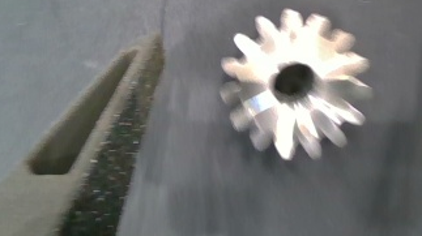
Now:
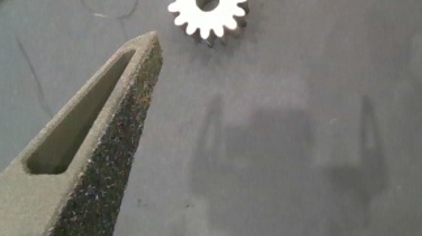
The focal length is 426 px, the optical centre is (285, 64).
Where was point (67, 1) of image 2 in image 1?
[38, 37]
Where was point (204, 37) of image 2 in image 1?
[281, 156]
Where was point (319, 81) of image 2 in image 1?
out of view
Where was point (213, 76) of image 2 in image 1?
[279, 190]
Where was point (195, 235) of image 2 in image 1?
out of view
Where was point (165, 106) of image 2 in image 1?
[195, 230]
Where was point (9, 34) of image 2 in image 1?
out of view
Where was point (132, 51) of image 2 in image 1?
on the gripper
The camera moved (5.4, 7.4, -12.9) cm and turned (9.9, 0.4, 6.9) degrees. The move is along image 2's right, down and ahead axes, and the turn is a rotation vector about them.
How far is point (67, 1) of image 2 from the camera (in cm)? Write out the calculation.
Match in image 1: (38, 37)
Lens distortion: small
With the camera's turn undone = (38, 37) rotated by (-9.9, -0.4, -6.9) degrees = (34, 141)
Shift in y = 141 - 1 = 140 px
Pixels from centre = 141 - 64 = 77 px
Depth = (focal length × move down - pixels from centre × move ahead) / shift = (426 × 7.4 - 77 × (-12.9)) / 140 = (3152.4 - (-993.3)) / 140 = 4145.7 / 140 = 29.6 cm
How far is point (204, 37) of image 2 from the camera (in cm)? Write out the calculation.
Match in image 1: (281, 156)
Lens distortion: small
With the camera's turn undone = (281, 156) rotated by (-9.9, -0.4, -6.9) degrees = (294, 237)
Shift in y = 237 - 37 = 200 px
Pixels from centre = 237 - 64 = 173 px
Depth = (focal length × move down - pixels from centre × move ahead) / shift = (426 × 7.4 - 173 × (-12.9)) / 200 = (3152.4 - (-2231.7)) / 200 = 5384.1 / 200 = 26.9 cm
